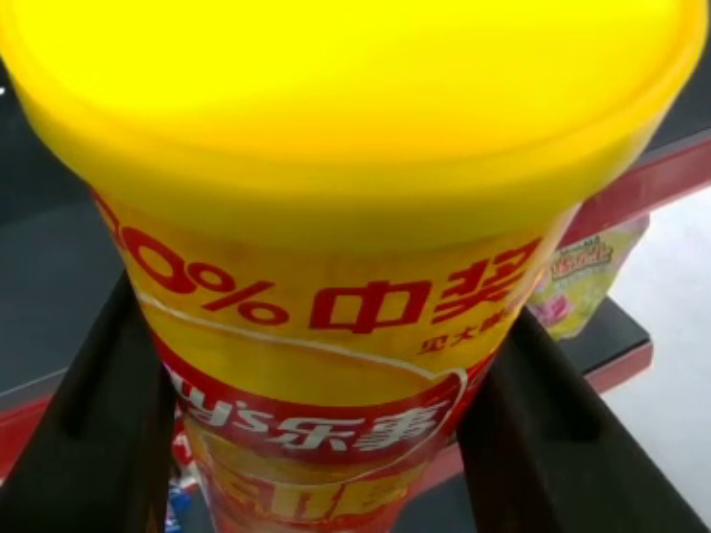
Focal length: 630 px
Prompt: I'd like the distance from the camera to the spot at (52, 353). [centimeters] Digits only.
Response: 33.1

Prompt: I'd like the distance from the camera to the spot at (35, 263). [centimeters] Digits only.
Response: 37.6

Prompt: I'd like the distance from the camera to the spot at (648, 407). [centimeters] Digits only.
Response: 152.6

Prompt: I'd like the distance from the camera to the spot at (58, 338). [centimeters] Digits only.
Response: 33.8

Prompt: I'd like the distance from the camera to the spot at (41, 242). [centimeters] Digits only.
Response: 39.0

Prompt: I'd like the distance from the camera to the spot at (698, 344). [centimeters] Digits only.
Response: 165.1

